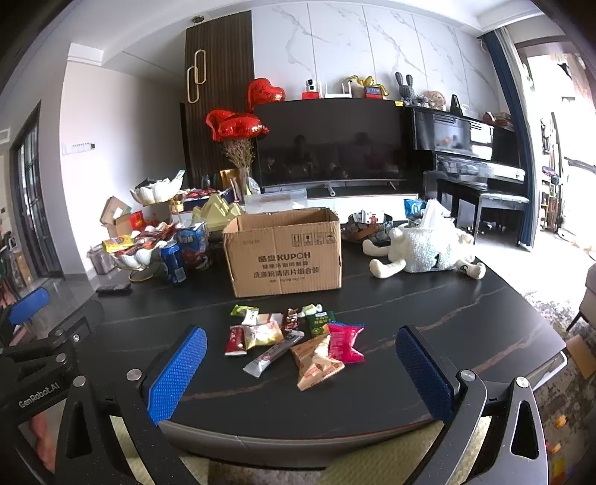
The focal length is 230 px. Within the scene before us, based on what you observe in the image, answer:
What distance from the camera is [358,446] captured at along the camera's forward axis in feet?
0.691

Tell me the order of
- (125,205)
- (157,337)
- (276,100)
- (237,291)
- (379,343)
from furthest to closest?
(125,205), (276,100), (237,291), (157,337), (379,343)

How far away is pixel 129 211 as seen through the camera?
6.605 ft

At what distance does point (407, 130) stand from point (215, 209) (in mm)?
1706

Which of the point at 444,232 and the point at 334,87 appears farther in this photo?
the point at 334,87

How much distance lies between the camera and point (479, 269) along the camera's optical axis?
43.2cm

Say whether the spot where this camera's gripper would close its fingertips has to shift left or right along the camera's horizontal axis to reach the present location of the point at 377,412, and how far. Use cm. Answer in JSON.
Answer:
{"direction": "right", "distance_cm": 9.5}

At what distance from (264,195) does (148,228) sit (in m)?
0.467

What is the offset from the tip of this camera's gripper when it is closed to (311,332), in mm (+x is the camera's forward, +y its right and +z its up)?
(247, 16, -93)

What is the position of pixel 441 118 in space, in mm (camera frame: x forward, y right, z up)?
(1385, 1165, 1150)

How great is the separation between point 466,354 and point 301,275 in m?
0.351

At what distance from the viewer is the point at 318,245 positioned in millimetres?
440

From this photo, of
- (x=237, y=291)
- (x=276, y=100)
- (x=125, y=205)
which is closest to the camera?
(x=237, y=291)

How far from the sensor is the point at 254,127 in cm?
141.5

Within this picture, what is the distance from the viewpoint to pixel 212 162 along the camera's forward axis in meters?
1.809

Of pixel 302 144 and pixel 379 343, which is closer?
pixel 379 343

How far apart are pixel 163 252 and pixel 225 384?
39.1 cm

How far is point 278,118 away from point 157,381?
189.5cm

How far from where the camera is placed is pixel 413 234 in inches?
19.98

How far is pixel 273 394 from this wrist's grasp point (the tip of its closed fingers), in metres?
0.215

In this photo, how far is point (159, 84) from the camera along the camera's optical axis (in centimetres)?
228.4

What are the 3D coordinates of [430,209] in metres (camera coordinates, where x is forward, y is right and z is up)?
(0.521, 0.333, 0.122)

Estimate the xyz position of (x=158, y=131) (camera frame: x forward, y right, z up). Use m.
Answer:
(2.573, -2.160, 1.886)

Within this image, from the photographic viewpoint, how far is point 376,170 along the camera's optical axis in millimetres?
1757

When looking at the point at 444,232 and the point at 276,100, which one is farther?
the point at 276,100

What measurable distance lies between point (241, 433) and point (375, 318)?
298 millimetres

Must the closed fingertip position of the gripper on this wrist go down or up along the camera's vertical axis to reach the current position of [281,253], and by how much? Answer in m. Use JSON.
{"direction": "up", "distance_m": 0.042}
